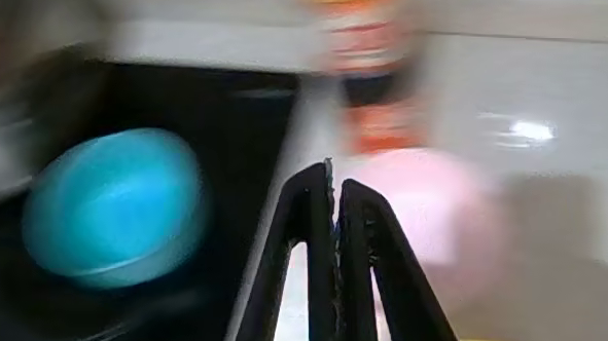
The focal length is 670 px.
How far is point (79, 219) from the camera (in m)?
0.522
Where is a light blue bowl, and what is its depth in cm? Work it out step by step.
Pixel: (113, 206)
Edge pixels: (24, 235), (202, 189)
Size in the image = sqrt((202 - 24)**2 + (235 - 189)**2) = 184 px
Real size ~ 15.3 cm
Depth = focal length * real size / size in the image = 670 * 15.3 / 184 = 55.7 cm
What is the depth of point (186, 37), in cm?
62.3
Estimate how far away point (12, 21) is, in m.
0.530
